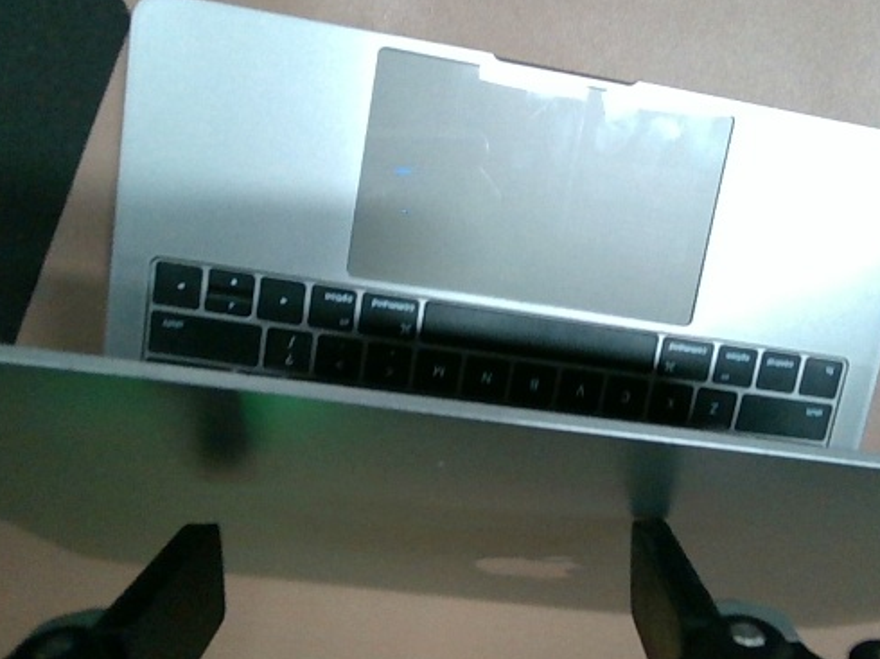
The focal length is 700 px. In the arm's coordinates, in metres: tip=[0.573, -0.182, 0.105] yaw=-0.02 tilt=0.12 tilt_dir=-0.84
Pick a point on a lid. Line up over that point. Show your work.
Lid: pixel (433, 501)
Spot straight below the gripper: (430, 523)
Gap right in the picture ≈ 0.002 m
Gap up in the picture ≈ 0.015 m
Picture right, in the arm's axes = (cos(yaw), sin(yaw)) = (cos(-0.02), sin(-0.02)) = (1.000, -0.020)
Picture up, in the arm's axes = (-sin(yaw), cos(yaw)) = (0.020, 1.000)
Move = gap right * picture right + gap up * picture up = 0.002 * (1.000, -0.020) + 0.015 * (0.020, 1.000) = (0.002, 0.015) m
Goal = tip + move = (0.573, -0.182) + (0.002, 0.015) = (0.575, -0.167) m
Length of the move = sqrt(0.002^2 + 0.015^2) = 0.015 m
Lined up before moving (within 0.02 m)? 0.015 < 0.02, so yes
